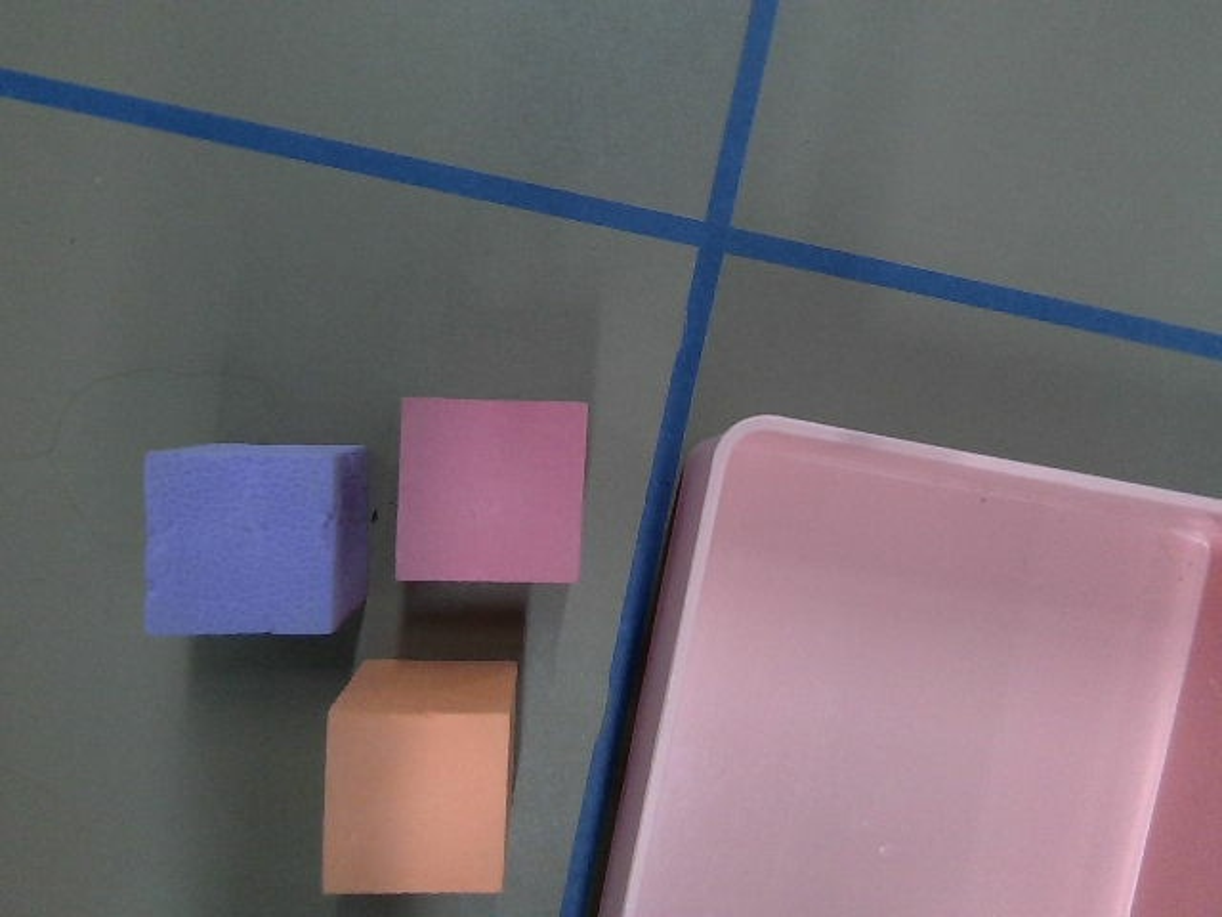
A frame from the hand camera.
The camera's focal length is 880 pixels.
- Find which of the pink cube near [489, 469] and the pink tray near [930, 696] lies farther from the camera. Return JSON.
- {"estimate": "pink tray"}
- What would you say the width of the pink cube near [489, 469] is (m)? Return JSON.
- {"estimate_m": 0.06}
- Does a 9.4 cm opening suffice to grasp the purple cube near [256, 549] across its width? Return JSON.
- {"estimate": true}
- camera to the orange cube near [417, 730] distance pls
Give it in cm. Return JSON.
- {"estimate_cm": 29}
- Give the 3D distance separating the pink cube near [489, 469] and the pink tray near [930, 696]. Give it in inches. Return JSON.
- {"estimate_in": 8}
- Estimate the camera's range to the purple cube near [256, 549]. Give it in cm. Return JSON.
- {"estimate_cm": 28}
